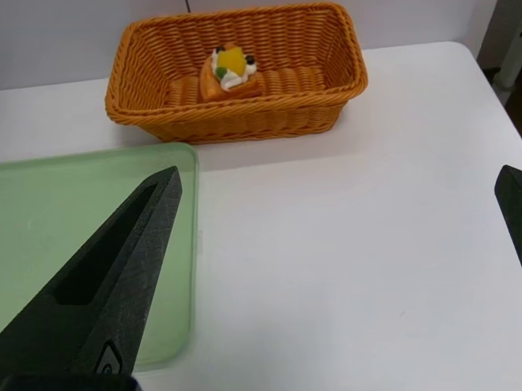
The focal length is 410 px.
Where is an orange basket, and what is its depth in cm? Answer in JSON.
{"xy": [299, 37], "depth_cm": 57.4}
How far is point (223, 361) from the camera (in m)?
0.372
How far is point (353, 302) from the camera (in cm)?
39.8
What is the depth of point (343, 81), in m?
0.507
